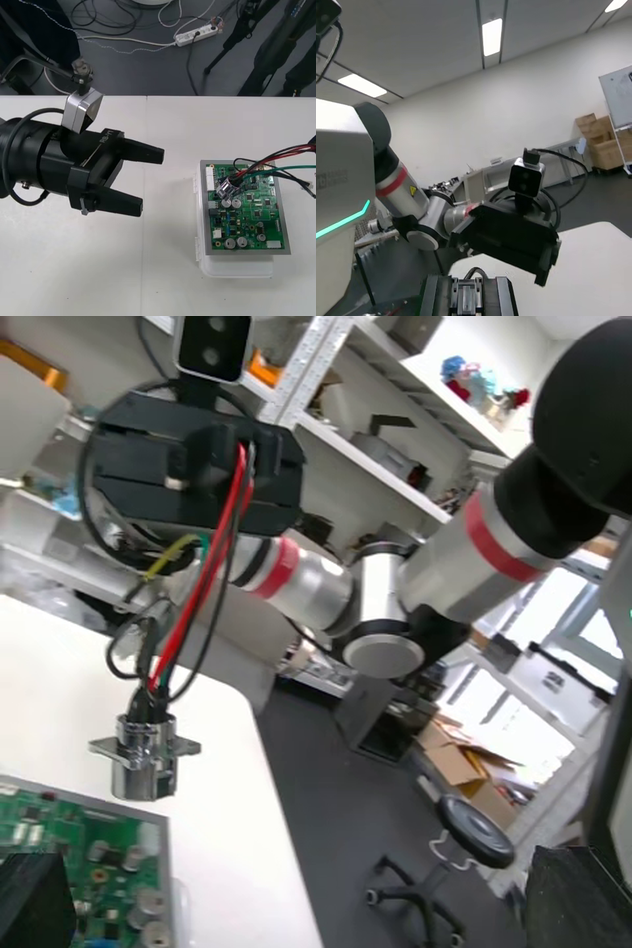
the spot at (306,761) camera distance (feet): 8.8
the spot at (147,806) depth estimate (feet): 2.0
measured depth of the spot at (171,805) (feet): 2.1
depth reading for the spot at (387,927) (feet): 6.2
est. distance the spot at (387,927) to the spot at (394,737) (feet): 4.8
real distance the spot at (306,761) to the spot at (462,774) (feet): 3.3
